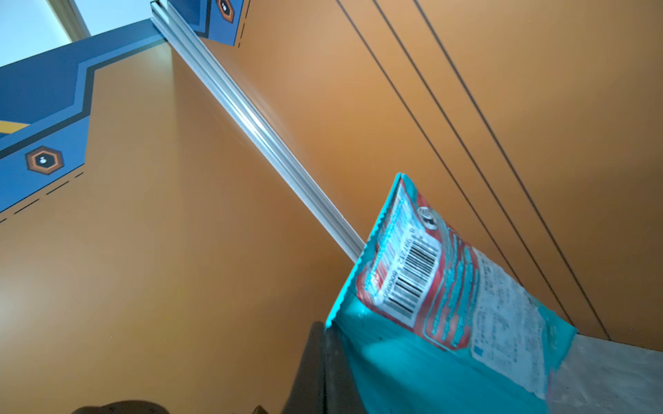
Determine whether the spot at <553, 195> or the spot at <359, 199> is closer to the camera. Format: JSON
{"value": "spot at <553, 195>"}
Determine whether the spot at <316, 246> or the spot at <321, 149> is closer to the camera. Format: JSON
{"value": "spot at <321, 149>"}
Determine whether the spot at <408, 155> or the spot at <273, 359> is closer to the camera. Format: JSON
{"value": "spot at <408, 155>"}
